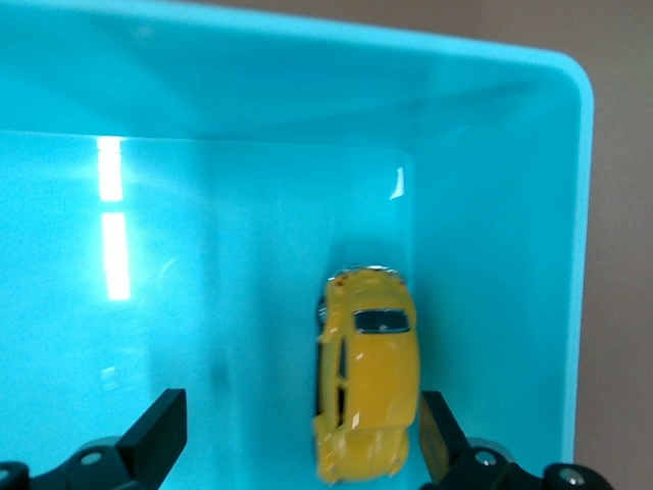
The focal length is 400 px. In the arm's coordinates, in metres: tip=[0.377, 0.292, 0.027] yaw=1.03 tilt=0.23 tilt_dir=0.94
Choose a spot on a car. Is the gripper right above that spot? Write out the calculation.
Car: pixel (369, 393)
Going straight down, the gripper lands at: (292, 363)
Gap right in the image ≈ 0.029 m
Gap up in the image ≈ -0.001 m
Image right, in the arm's axes = (cos(yaw), sin(yaw)) = (cos(1.03), sin(1.03)) = (0.515, 0.857)
Image up, in the arm's axes = (-sin(yaw), cos(yaw)) = (-0.857, 0.515)
Move = gap right * image right + gap up * image up = 0.029 * (0.515, 0.857) + (-0.001) * (-0.857, 0.515) = (0.016, 0.024) m
Target = tip + move = (0.377, 0.292) + (0.016, 0.024) = (0.393, 0.316) m
Length of the move = sqrt(0.016^2 + 0.024^2) = 0.029 m
Lined up (within 0.02 m)? 0.029 >= 0.02, so no
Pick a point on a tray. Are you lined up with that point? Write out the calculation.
Tray: pixel (490, 203)
Going straight down, the gripper lands at: (292, 363)
Gap right in the image ≈ 0.068 m
Gap up in the image ≈ 0.081 m
Image right, in the arm's axes = (cos(yaw), sin(yaw)) = (cos(1.03), sin(1.03)) = (0.515, 0.857)
Image up, in the arm's axes = (-sin(yaw), cos(yaw)) = (-0.857, 0.515)
Move = gap right * image right + gap up * image up = 0.068 * (0.515, 0.857) + 0.081 * (-0.857, 0.515) = (-0.034, 0.100) m
Target = tip + move = (0.377, 0.292) + (-0.034, 0.100) = (0.343, 0.392) m
Length of the move = sqrt((-0.034)^2 + 0.100^2) = 0.106 m
Lined up (within 0.02 m)? 0.106 >= 0.02, so no
